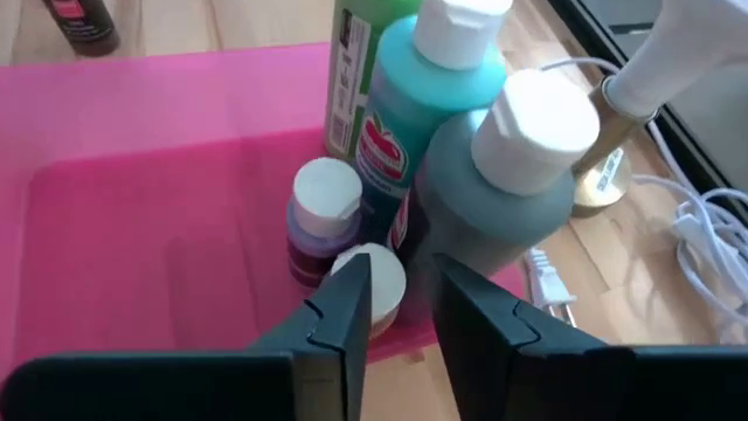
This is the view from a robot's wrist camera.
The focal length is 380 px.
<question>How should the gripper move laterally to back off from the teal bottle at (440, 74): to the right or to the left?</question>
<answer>left</answer>
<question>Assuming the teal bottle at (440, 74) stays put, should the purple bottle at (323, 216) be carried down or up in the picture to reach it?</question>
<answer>up</answer>
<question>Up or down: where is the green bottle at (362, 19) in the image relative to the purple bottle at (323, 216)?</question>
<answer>up</answer>
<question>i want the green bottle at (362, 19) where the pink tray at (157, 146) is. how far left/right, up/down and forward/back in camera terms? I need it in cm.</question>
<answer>left by 14.1 centimeters, down by 4.1 centimeters and forward by 9.0 centimeters</answer>
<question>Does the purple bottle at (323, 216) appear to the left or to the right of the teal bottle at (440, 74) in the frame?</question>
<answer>left</answer>
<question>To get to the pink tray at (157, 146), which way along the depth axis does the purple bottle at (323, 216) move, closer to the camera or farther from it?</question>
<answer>farther</answer>
